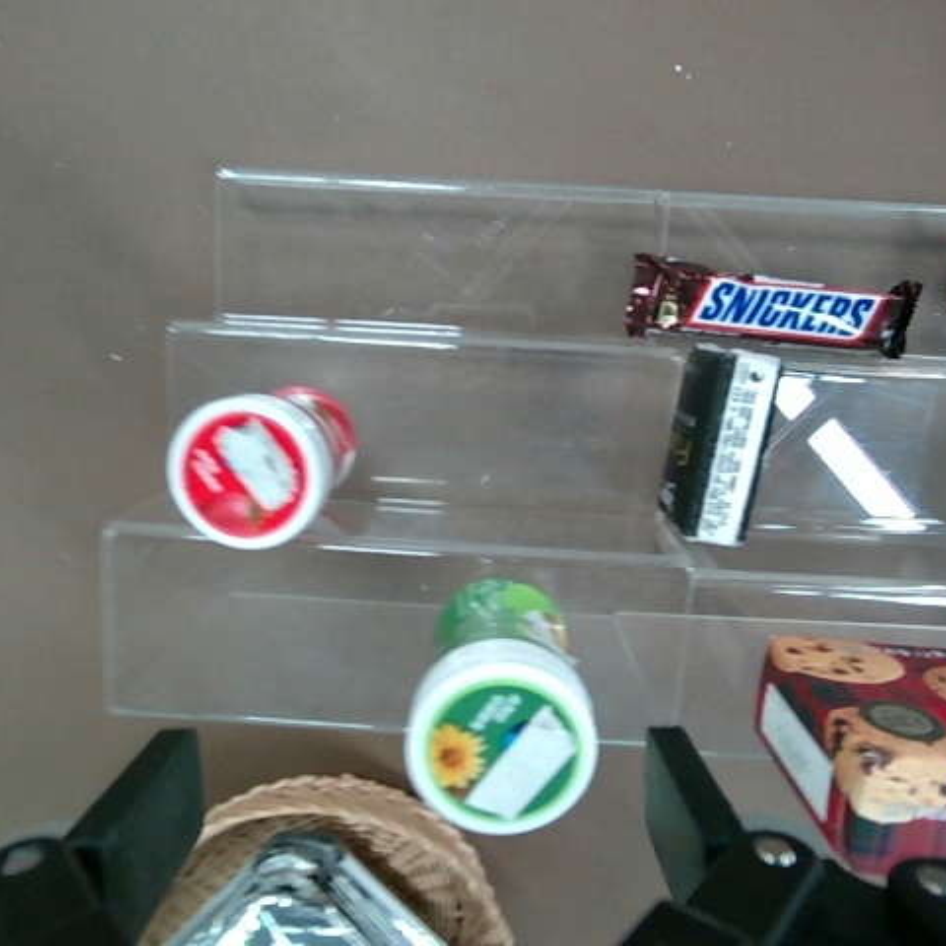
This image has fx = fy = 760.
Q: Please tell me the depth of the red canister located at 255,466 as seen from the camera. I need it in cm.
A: 26.6 centimetres.
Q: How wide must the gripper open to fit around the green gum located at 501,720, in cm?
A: 5.2 centimetres.
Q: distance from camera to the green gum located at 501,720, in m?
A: 0.216 metres.
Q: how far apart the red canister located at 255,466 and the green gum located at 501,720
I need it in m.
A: 0.122 metres.
